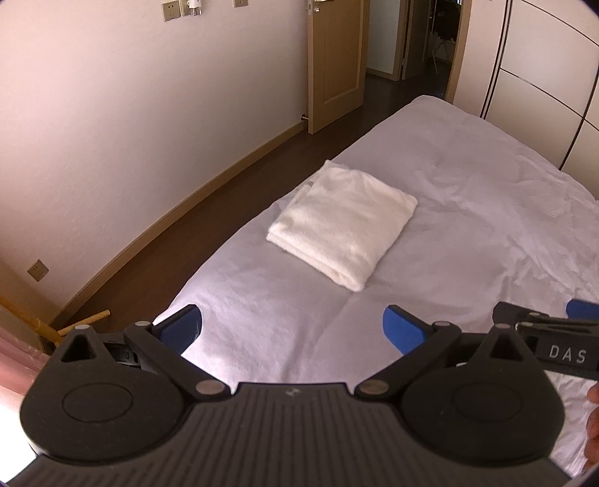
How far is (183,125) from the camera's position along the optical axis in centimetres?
111.8

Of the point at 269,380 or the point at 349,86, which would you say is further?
the point at 349,86

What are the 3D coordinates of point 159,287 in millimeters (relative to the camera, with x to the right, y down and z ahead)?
(-592, 203, 1145)

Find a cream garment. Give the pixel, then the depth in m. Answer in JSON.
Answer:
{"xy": [343, 227], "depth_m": 0.528}

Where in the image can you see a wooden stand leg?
(85, 321)

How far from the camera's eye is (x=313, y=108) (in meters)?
1.664

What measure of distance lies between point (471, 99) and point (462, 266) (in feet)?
5.638

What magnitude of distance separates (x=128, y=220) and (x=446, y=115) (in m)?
1.477

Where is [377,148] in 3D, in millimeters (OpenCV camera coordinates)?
(253, -275, 773)

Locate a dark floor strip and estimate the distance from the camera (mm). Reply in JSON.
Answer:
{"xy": [210, 225], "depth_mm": 1350}

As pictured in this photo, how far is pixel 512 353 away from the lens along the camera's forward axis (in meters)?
0.067

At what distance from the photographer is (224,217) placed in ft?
4.531

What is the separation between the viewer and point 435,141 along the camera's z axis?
0.816 m

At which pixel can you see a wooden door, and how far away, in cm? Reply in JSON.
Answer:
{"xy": [335, 64], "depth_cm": 156.3}

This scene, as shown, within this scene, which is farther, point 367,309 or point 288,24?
point 288,24

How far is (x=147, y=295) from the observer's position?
1.122m

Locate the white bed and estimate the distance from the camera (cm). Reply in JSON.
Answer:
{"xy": [487, 210], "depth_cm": 60.9}

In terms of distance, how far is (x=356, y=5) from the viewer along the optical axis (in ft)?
4.434

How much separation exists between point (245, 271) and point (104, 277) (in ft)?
3.420

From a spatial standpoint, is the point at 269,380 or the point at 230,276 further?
the point at 230,276

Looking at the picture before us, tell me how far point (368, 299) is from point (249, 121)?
1.261 metres

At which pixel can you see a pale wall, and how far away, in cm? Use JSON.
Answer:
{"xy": [131, 131], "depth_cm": 92.7}

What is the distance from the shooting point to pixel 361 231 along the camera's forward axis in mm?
526
